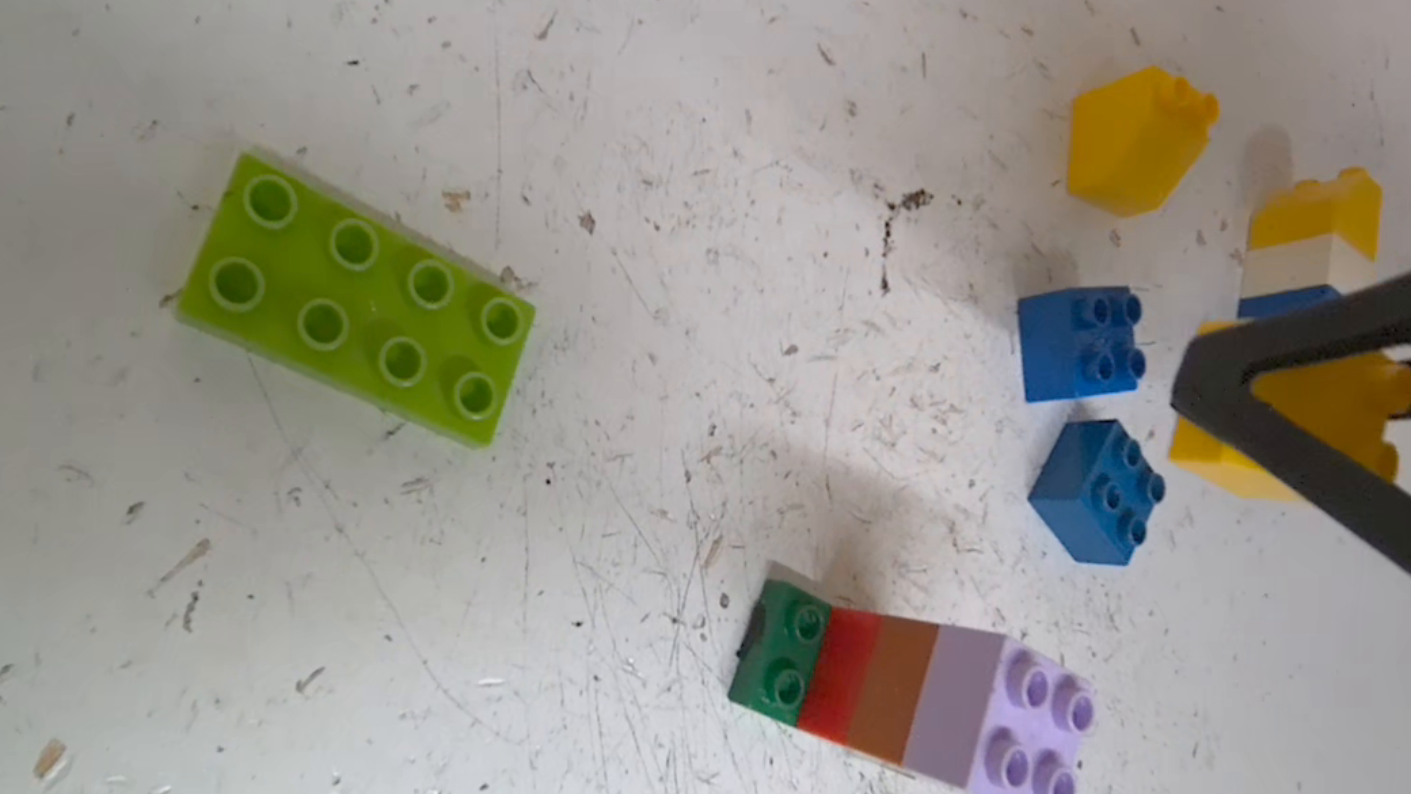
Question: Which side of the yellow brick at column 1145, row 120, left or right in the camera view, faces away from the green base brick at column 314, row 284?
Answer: right

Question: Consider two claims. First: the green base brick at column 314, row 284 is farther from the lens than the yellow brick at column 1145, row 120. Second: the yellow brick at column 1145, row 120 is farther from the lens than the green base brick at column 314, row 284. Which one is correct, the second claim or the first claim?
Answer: the second claim

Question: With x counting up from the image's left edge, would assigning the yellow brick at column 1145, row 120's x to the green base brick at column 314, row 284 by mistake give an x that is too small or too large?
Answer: too large

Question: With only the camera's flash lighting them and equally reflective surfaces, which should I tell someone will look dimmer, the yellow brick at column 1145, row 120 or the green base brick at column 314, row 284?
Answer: the yellow brick

